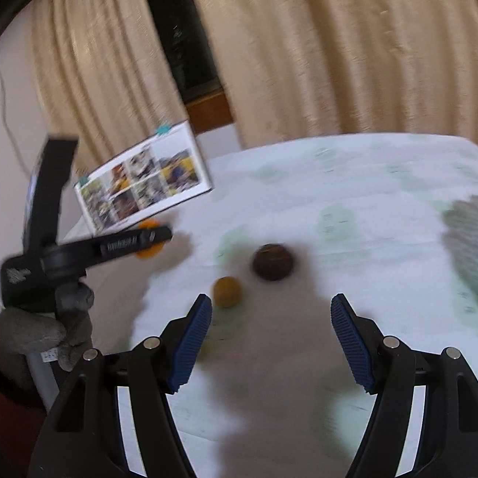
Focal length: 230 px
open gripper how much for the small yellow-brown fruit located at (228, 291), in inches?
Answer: Approximately 1.1 in
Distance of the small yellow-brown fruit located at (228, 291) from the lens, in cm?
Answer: Approximately 19.0 cm
